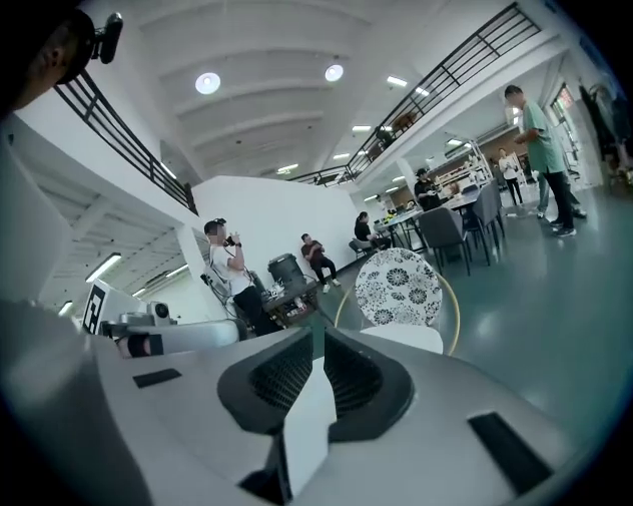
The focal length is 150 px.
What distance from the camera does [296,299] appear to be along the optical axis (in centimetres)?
186.7

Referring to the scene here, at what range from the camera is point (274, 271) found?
280.3 cm

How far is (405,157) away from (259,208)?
433.4cm

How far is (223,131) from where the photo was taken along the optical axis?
341.9 cm

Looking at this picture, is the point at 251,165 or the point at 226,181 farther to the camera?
the point at 251,165

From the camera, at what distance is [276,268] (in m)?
2.788

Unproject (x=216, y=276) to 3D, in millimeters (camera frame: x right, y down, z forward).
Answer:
(-970, 223, 1320)

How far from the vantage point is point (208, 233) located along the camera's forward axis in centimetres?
133.3

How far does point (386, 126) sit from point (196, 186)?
552.9 centimetres

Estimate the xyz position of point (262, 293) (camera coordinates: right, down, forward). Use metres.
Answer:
(-0.593, 0.443, 1.601)

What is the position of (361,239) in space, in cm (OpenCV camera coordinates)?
(85.0, -25.0, 282.5)

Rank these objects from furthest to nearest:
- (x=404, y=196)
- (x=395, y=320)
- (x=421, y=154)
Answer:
(x=404, y=196) > (x=421, y=154) > (x=395, y=320)

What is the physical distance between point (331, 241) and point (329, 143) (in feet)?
15.124

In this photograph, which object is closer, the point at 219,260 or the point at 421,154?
the point at 219,260

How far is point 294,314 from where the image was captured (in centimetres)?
175.7

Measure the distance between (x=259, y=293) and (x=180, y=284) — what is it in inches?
173.57

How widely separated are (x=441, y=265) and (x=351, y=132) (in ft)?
18.453

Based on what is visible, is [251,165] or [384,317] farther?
[251,165]

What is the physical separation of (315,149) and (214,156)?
3966mm

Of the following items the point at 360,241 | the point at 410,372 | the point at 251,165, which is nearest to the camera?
the point at 410,372

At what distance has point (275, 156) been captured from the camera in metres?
5.300

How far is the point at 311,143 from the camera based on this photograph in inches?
215.80

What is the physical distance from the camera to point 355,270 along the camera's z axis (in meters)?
3.430
